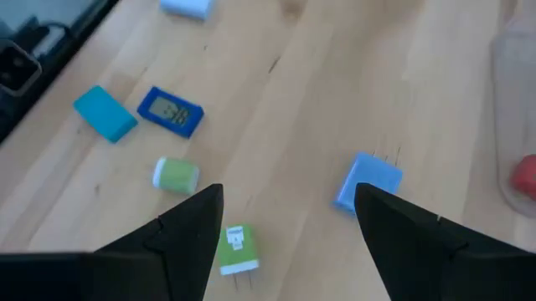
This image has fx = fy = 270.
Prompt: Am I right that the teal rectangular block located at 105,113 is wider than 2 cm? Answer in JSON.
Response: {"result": true}

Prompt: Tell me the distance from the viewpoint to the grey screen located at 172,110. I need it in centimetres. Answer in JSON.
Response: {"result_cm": 29.3}

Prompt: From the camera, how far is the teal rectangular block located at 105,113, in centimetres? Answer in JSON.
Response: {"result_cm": 28.9}

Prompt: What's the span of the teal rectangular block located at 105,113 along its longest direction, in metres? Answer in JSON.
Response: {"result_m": 0.064}

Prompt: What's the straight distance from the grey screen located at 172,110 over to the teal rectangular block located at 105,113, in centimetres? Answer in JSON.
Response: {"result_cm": 7.1}

